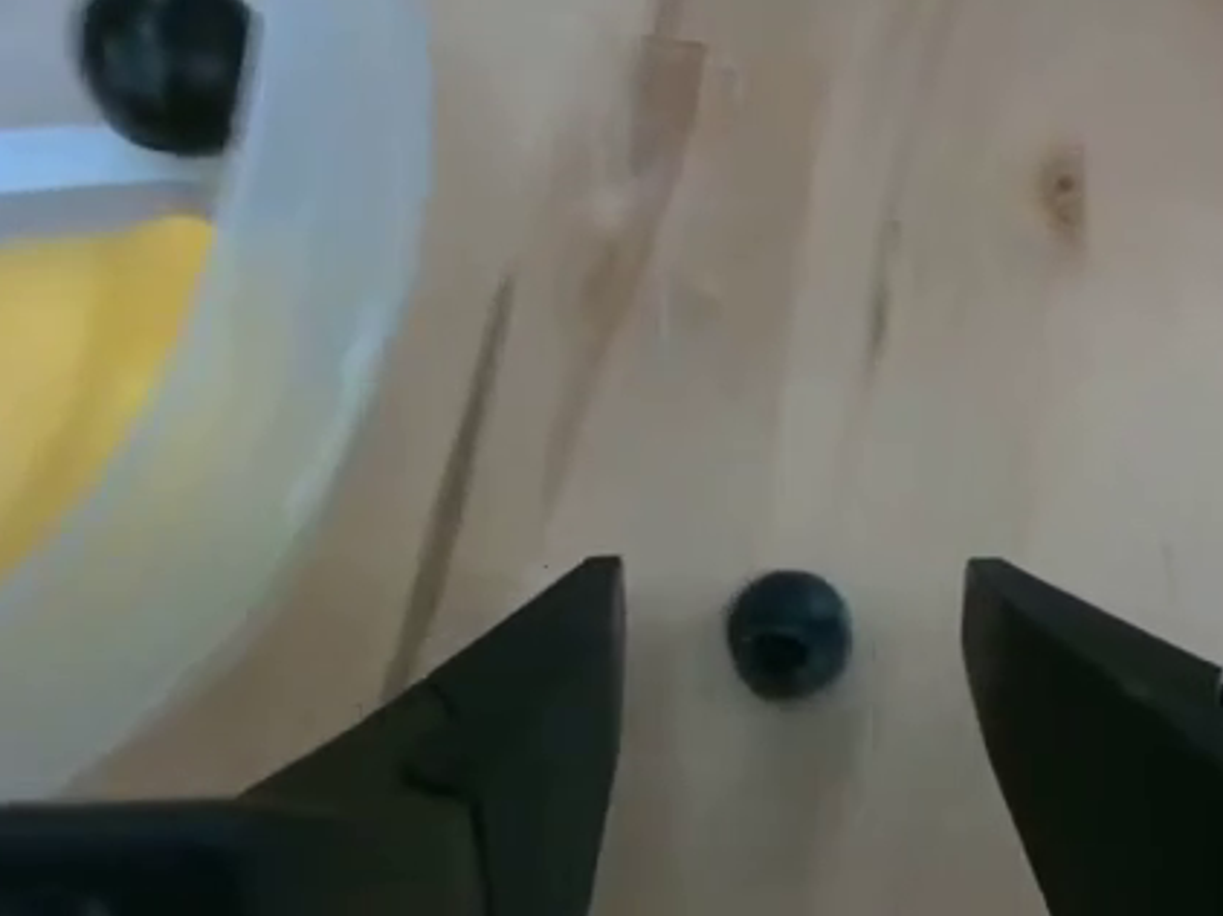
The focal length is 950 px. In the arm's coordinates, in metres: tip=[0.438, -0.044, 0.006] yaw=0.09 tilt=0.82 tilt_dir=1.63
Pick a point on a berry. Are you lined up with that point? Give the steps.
Berry: at (792, 633)
Where the gripper would land if lowered straight down: (808, 624)
Offset right in the picture ≈ -0.002 m
Offset up in the picture ≈ -0.002 m
Picture right, in the arm's axes = (cos(yaw), sin(yaw)) = (cos(0.09), sin(0.09)) = (0.996, 0.090)
Picture up, in the arm's axes = (-sin(yaw), cos(yaw)) = (-0.090, 0.996)
Move = offset right × picture right + offset up × picture up = -0.002 × (0.996, 0.090) + (-0.002) × (-0.090, 0.996) = (-0.002, -0.002) m
Goal = tip + move = (0.438, -0.044) + (-0.002, -0.002) = (0.436, -0.046) m
Distance to move = √((-0.002)² + (-0.002)²) = 0.003 m
Lined up (within 0.02 m)? 0.003 < 0.02, so yes
